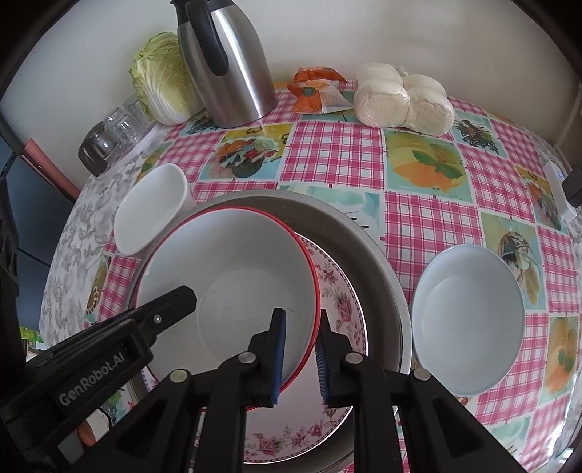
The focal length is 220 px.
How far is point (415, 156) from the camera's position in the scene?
0.236 m

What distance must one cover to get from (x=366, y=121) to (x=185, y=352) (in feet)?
1.096

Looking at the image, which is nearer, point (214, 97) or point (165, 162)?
point (214, 97)

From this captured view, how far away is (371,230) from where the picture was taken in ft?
0.699

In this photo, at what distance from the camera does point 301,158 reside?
0.865 ft

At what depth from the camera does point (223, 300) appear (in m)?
0.159

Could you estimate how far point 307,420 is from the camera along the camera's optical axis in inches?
4.79

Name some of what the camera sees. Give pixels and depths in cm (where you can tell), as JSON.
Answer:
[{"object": "floral plate", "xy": [338, 291], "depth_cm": 14.6}, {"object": "wide grey metal basin", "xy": [367, 247], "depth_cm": 14.3}, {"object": "checked oilcloth table", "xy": [335, 160], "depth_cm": 25.3}, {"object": "cabbage", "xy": [164, 80]}, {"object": "round pale bowl", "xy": [469, 324], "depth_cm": 13.9}, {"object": "red-rimmed bowl", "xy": [233, 262], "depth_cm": 15.8}]

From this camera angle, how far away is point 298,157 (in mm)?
265

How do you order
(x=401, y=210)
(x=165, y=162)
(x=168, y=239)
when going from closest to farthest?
(x=168, y=239) → (x=401, y=210) → (x=165, y=162)

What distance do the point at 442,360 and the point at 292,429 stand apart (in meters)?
0.126

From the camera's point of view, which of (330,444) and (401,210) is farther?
(401,210)

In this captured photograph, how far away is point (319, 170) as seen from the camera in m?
0.251

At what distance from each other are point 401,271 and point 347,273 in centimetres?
8.1

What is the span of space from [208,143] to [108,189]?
0.274m

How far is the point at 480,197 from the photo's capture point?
7.93 inches

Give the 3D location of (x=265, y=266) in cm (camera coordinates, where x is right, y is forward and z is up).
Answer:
(-2.0, 15.1, -0.7)

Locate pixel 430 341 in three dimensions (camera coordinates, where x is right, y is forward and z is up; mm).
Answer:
(106, 143, -67)
